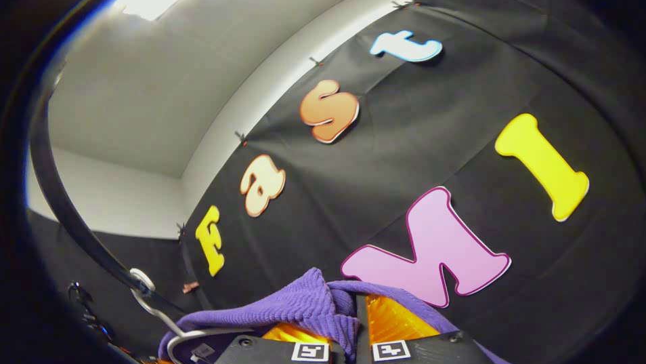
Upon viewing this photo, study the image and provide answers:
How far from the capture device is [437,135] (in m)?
0.47

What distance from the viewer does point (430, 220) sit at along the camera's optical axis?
432 mm

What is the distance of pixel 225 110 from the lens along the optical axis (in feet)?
5.78

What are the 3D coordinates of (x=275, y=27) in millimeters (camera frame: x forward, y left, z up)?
(1394, 465, 1510)

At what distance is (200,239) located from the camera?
3.199 ft

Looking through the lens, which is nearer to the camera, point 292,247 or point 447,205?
point 447,205

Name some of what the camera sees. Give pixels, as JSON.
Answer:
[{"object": "rail", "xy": [82, 231]}]

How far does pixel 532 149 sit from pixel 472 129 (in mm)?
169

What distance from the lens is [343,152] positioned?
622 millimetres

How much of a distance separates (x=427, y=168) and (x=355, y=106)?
325 mm

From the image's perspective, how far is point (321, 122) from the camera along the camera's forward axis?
70.1 centimetres

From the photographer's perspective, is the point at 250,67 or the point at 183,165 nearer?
the point at 250,67

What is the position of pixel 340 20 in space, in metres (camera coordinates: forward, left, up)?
(1.206, -0.079, 1.387)

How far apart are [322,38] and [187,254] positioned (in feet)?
5.96

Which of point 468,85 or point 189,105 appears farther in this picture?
point 189,105

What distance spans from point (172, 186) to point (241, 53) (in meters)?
1.62

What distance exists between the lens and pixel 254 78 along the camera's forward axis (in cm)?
160.8

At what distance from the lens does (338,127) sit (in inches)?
25.87
